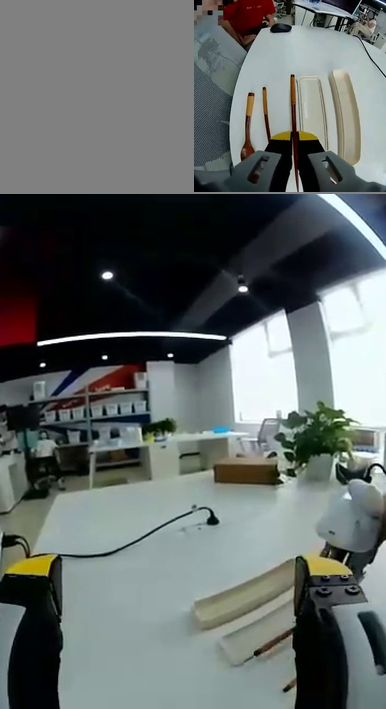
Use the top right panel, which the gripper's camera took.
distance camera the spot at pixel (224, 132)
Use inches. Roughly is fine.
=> 7 inches
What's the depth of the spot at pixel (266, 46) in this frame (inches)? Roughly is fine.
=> 10 inches
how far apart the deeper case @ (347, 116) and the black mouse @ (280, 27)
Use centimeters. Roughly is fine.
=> 41 centimeters
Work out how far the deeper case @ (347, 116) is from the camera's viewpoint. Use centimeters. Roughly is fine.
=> 16 centimeters
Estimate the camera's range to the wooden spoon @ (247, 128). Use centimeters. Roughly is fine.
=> 16 centimeters
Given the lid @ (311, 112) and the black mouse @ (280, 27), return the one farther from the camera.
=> the black mouse
